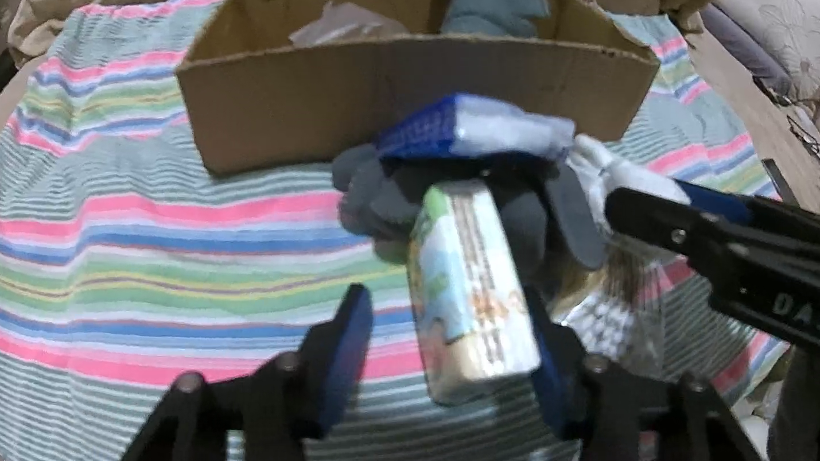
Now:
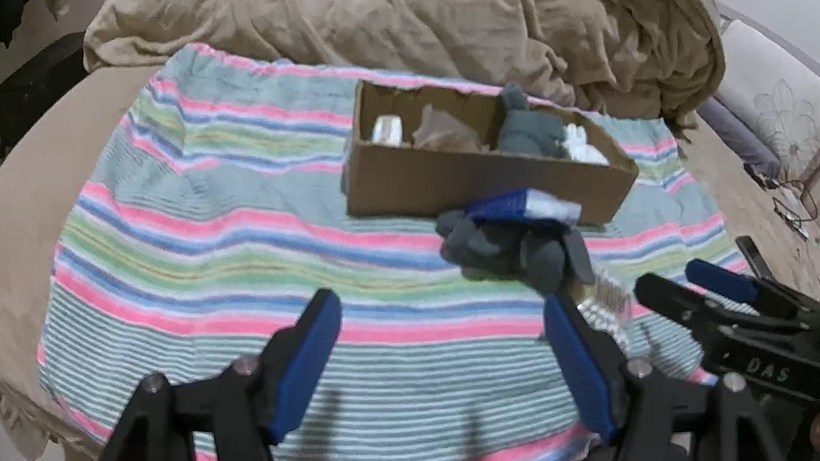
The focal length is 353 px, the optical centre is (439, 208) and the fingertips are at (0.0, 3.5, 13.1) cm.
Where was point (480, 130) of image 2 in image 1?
[412, 22]
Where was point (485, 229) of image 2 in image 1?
[401, 177]
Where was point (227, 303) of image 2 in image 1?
[78, 332]
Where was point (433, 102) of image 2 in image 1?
out of view
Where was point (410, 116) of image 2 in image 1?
[307, 20]
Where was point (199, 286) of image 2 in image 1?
[68, 306]
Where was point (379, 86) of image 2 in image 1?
out of view
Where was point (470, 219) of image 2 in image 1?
[377, 161]
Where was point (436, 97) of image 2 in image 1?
out of view
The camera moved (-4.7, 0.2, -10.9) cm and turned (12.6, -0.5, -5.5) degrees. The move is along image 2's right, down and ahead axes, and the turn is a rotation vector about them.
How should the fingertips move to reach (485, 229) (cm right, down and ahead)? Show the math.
Same point in image 1: (401, 177)
Lens distortion: small
With the camera's turn undone = (401, 177) rotated by (-12.6, 0.5, 5.5) degrees = (403, 251)
Disparity in x = 403 − 485 = -82 px
Pixels from centre = 403 − 439 = -36 px
Depth = (focal length × move right − pixels from centre × move ahead) / disparity = (353 × (-4.7) − (-36) × (-10.9)) / (-82) = (-1659.1 − 392.4) / (-82) = -2051.5 / (-82) = 25.0 cm
Right of the camera = (x − centre x) × depth / focal length = (485 − 439) × 25.0 / 353 = 3.3 cm
Down from the camera = (y − centre y) × depth / focal length = (229 − 208) × 25.0 / 353 = 1.5 cm
Offset = (right, down, depth) − fingertips = (3.3, 1.5, 25.0) − (0.0, 3.5, 13.1) = (3.3, -2.0, 11.9) cm
Is that point where the fingertips would close? no
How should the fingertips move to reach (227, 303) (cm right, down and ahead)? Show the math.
Same point in image 1: (78, 332)
Lens distortion: too large to triangulate
Depth by eye ≈ 19.1 cm
Right of the camera ≈ -13.7 cm
Down from the camera ≈ 6.2 cm
Offset = (right, down, depth) − fingertips = (-13.7, 6.2, 19.1) − (0.0, 3.5, 13.1) = (-13.7, 2.7, 6.0) cm
Is that point where the fingertips would close? no
